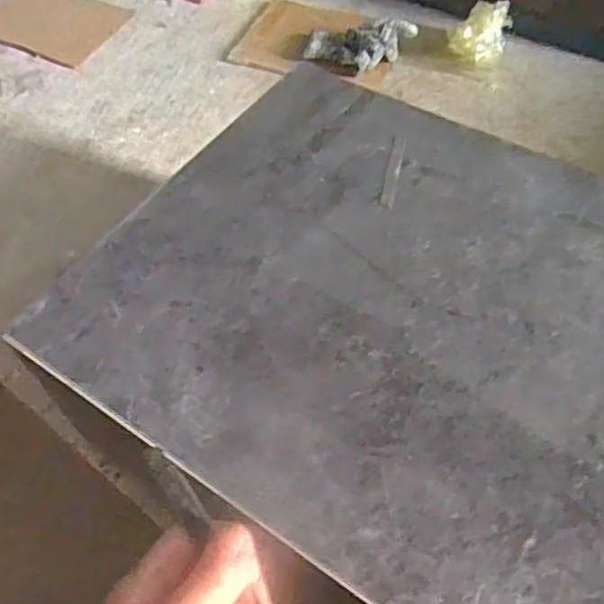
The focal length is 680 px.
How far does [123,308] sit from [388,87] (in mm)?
594

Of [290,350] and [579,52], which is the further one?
[579,52]

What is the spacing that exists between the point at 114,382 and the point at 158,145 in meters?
0.544

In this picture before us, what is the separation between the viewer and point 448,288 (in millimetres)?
459

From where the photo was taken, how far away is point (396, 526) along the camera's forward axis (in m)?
0.374

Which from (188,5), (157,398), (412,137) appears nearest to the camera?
(157,398)

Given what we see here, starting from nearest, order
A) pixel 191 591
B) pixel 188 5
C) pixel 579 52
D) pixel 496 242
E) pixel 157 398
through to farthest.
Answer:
pixel 191 591 < pixel 157 398 < pixel 496 242 < pixel 579 52 < pixel 188 5

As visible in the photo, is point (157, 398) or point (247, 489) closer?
point (247, 489)

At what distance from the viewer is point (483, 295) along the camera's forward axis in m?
0.454

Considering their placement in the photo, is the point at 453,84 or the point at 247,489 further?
the point at 453,84

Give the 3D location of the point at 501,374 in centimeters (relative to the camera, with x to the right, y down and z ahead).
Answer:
(12.3, 4.4, 41.9)

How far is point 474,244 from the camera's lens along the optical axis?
1.568ft

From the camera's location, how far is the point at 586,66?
0.903 meters

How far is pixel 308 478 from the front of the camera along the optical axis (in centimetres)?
39.0

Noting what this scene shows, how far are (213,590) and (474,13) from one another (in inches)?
32.83

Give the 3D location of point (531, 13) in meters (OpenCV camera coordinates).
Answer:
(0.301, -0.378, 0.891)

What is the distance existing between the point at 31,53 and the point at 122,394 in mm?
816

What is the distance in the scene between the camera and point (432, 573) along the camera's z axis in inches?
14.08

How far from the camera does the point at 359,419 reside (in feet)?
1.345

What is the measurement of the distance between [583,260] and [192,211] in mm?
285

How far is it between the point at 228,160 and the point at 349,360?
212mm

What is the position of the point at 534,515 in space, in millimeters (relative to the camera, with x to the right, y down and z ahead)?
(126, 116, 370)

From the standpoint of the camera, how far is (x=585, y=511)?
0.368 m
